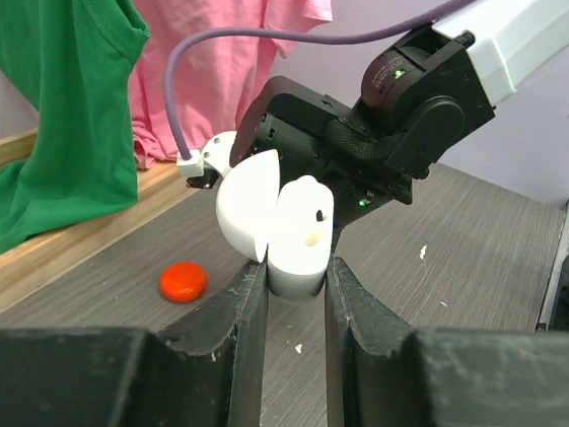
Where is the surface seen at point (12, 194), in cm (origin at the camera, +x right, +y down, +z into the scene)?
(-34.2, -2.4, 50.8)

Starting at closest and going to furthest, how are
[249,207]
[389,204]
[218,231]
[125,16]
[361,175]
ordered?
1. [249,207]
2. [361,175]
3. [125,16]
4. [218,231]
5. [389,204]

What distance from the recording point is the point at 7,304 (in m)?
0.390

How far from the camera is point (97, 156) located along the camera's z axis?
0.404 m

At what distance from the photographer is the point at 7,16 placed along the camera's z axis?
432 mm

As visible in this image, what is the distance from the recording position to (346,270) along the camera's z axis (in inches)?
4.94

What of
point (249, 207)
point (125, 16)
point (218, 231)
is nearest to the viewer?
point (249, 207)

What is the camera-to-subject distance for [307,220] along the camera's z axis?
0.136 metres

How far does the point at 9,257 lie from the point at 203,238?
0.202m

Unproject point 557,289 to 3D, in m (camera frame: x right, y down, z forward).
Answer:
(0.343, 0.096, 0.482)

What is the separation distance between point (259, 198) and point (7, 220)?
459 mm

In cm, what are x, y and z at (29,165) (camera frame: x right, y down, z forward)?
(-29.7, -5.6, 47.1)

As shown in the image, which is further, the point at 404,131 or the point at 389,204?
the point at 389,204

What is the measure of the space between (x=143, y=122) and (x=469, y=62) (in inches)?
22.83

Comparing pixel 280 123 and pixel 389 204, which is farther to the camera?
pixel 389 204

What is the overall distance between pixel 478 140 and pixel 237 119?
450 millimetres

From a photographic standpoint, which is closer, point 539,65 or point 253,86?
point 539,65

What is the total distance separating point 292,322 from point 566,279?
36.3 cm

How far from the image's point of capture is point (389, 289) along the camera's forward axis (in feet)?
1.524

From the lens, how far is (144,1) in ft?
1.838

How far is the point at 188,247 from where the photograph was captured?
0.489 m

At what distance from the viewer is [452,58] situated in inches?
8.93

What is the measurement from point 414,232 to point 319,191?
1.465 ft
